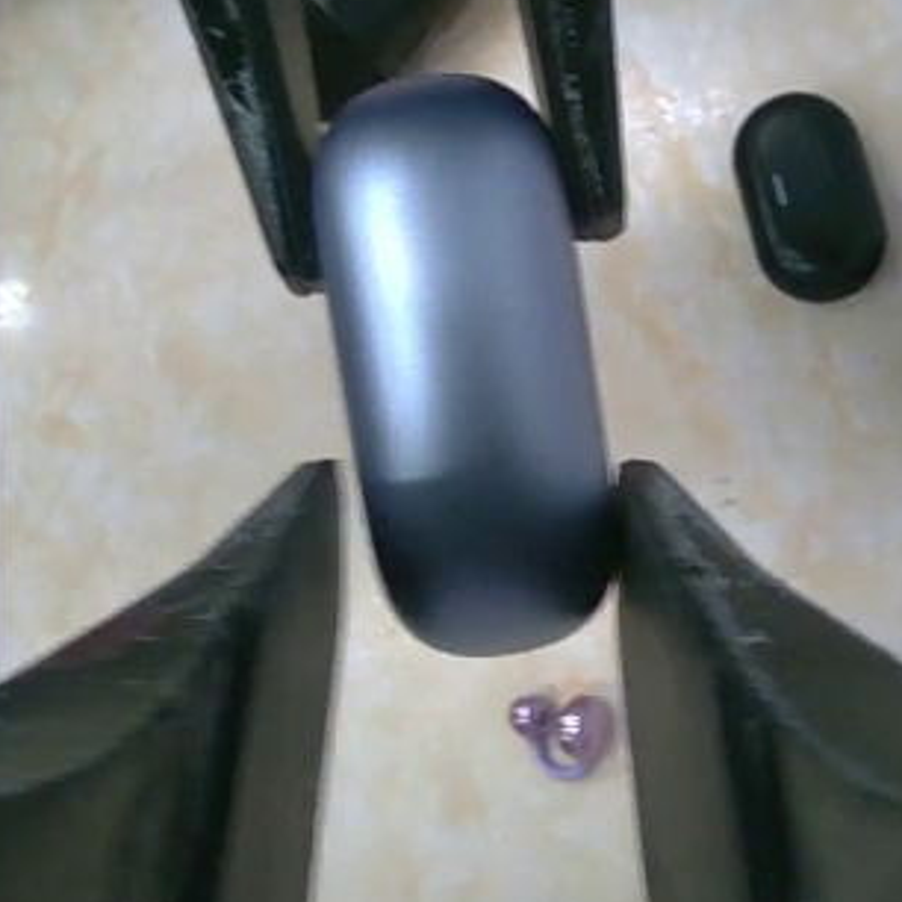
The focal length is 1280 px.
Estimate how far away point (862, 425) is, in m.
0.380
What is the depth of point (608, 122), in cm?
13.5
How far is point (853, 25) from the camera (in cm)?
41.2
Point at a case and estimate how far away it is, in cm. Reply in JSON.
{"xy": [458, 352], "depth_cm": 12.0}
